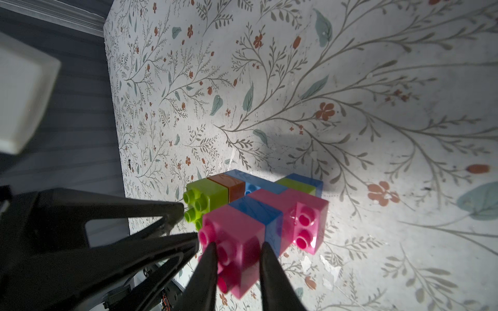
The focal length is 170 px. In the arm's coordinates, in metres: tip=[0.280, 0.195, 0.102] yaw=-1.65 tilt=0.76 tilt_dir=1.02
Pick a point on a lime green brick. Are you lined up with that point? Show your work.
Lime green brick: pixel (291, 184)
Going straight down, the gripper lands at: (242, 251)
Offset right in the image ~ -0.008 m, after correcting for the viewing angle (in raw pixels, the point is right of the landing spot)
Offset up in the image ~ 0.015 m
Image right, in the arm's axes = (cos(yaw), sin(yaw)) = (cos(-1.65), sin(-1.65)) = (-0.079, -0.997)
Image up, in the arm's axes = (-sin(yaw), cos(yaw)) = (0.997, -0.079)
Move = offset right * image right + offset up * image up = -0.008 * (-0.079, -0.997) + 0.015 * (0.997, -0.079) = (0.016, 0.007) m
Target = tip + move = (0.280, 0.195) + (0.016, 0.007) = (0.296, 0.202) m
Distance to move = sqrt(0.016**2 + 0.007**2) = 0.017 m
Lined up (within 0.02 m)? 0.017 < 0.02, so yes
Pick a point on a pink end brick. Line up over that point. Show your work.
Pink end brick: pixel (312, 206)
Going straight down, the gripper lands at: (242, 251)
Offset right in the image ~ 0.020 m
Offset up in the image ~ 0.014 m
Image right, in the arm's axes = (cos(yaw), sin(yaw)) = (cos(-1.65), sin(-1.65)) = (-0.079, -0.997)
Image up, in the arm's axes = (-sin(yaw), cos(yaw)) = (0.997, -0.079)
Move = offset right * image right + offset up * image up = 0.020 * (-0.079, -0.997) + 0.014 * (0.997, -0.079) = (0.012, -0.021) m
Target = tip + move = (0.280, 0.195) + (0.012, -0.021) = (0.292, 0.174) m
Distance to move = sqrt(0.012**2 + (-0.021)**2) = 0.024 m
Lined up before the move (within 0.02 m)? 0.024 >= 0.02, so no
